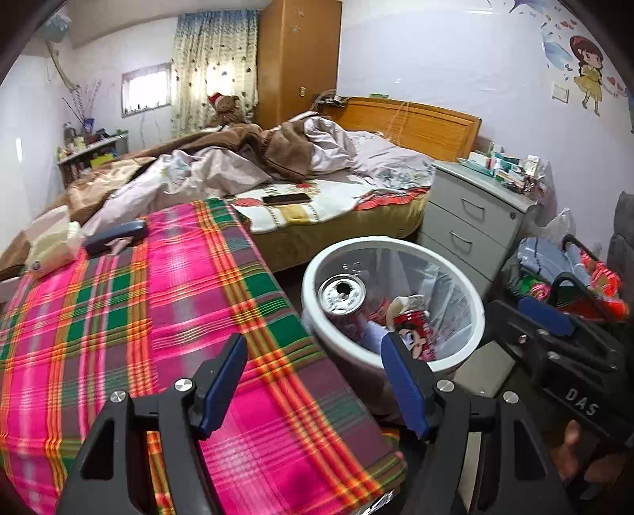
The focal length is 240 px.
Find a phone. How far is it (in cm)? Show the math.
Pixel: (298, 197)
Endpoints: (262, 201), (309, 197)
Span in the image = √((309 - 262)² + (201 - 197)²) = 47 px
Actual span ≈ 15.6 cm
Distance from the camera = focal length · actual span / span in the image = 240 · 15.6 / 47 = 79.7 cm
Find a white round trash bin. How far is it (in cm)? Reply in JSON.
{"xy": [403, 269], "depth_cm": 38.5}
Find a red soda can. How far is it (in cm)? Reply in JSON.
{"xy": [412, 326], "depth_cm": 29.2}
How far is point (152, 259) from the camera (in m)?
0.311
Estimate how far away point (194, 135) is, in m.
1.226
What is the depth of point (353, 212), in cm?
76.4
